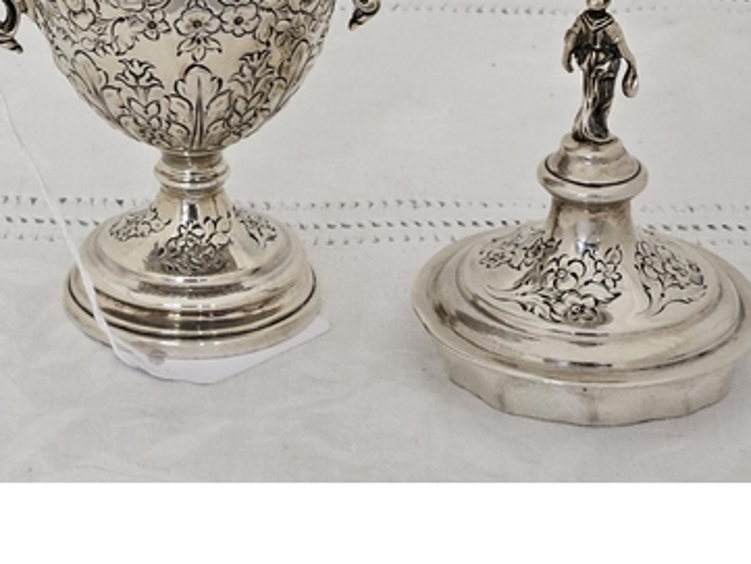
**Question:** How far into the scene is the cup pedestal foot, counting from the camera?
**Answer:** ~0.798 m

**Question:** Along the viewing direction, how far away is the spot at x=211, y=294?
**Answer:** ~0.795 m

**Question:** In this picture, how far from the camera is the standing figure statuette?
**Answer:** ~0.754 m

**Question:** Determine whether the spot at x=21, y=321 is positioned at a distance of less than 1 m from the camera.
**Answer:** yes

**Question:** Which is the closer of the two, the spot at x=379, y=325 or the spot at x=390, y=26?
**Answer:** the spot at x=379, y=325

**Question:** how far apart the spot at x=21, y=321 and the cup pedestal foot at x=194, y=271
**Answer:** ~0.048 m

